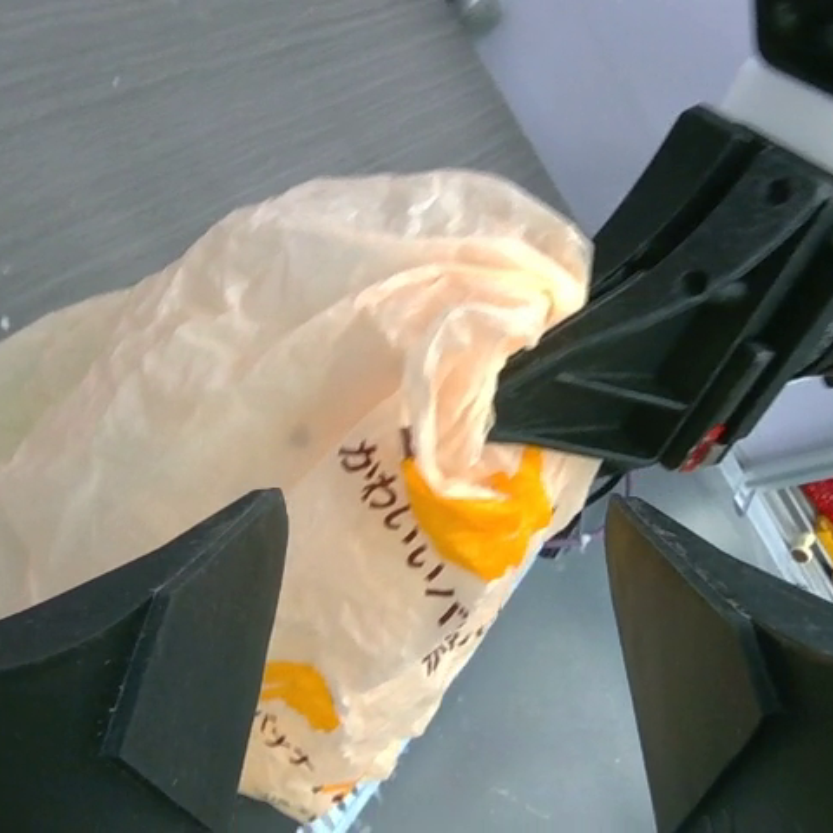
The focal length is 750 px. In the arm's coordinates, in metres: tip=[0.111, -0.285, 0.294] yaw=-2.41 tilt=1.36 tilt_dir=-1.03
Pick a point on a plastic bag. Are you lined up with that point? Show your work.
Plastic bag: at (290, 363)
Going straight down, the gripper lands at: (42, 646)
Offset right in the picture: about -0.012 m, ignoring height (the point only appears right of the landing spot because of the viewpoint)
Offset up in the picture: about 0.048 m
Picture right, in the arm's axes = (cos(yaw), sin(yaw)) = (cos(-2.41), sin(-2.41)) = (-0.744, -0.668)
Picture up, in the arm's axes = (-sin(yaw), cos(yaw)) = (0.668, -0.744)
Move = offset right * picture right + offset up * picture up = -0.012 * (-0.744, -0.668) + 0.048 * (0.668, -0.744) = (0.041, -0.028) m
New position = tip + move = (0.111, -0.285) + (0.041, -0.028) = (0.152, -0.313) m
Length of the move = sqrt(0.041^2 + (-0.028)^2) = 0.050 m
Lined up (within 0.02 m)? 0.050 >= 0.02, so no
